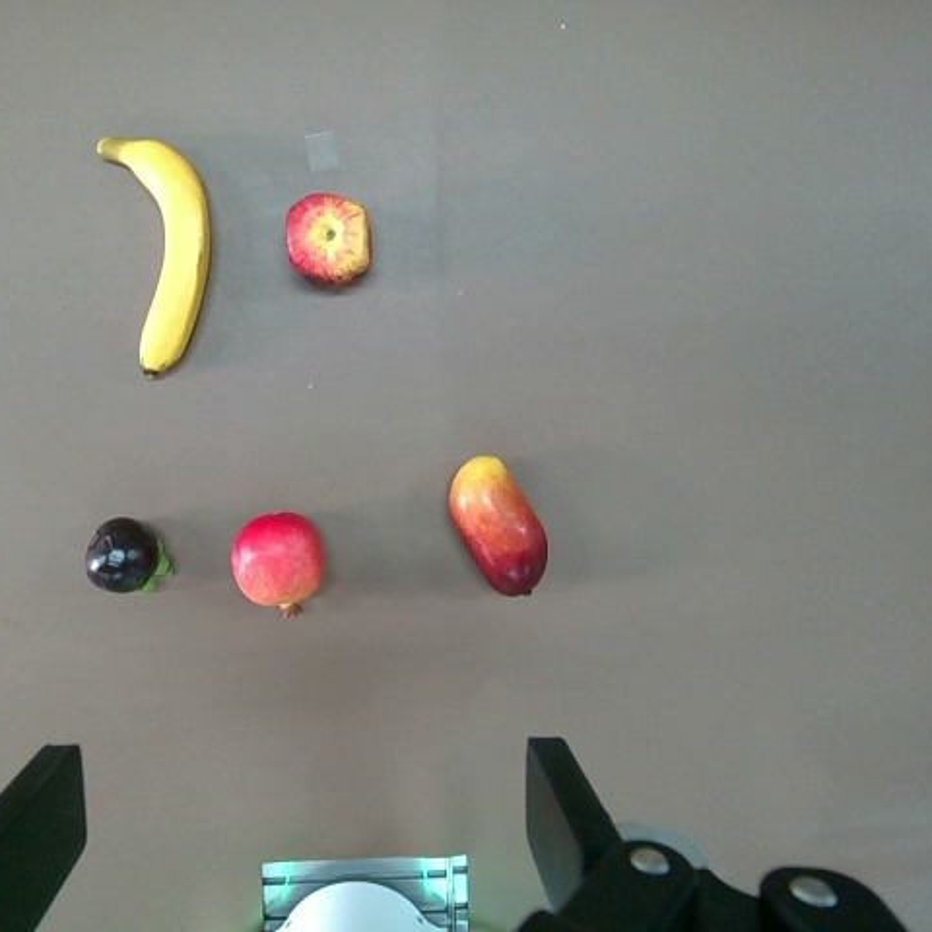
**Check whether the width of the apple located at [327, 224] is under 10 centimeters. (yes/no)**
Yes.

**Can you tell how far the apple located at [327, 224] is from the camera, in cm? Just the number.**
56.3

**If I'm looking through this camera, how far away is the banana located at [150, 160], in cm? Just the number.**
58.8

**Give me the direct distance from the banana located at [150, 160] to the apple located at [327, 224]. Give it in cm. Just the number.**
15.4

